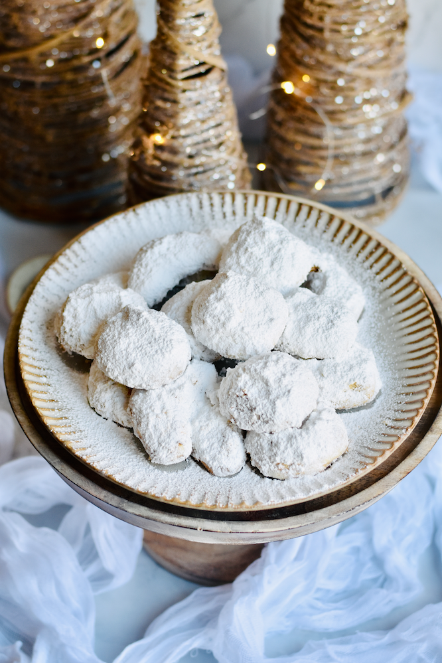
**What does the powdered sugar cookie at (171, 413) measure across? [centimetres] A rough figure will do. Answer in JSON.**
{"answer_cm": 3}

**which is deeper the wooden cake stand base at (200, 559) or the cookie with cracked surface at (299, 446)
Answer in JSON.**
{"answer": "wooden cake stand base"}

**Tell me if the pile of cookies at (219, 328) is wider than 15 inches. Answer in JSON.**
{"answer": false}

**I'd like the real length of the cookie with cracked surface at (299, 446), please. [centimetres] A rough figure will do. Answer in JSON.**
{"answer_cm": 5}

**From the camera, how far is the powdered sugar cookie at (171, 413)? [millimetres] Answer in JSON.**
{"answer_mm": 443}

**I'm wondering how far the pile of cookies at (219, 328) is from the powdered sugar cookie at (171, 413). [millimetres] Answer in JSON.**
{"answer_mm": 49}

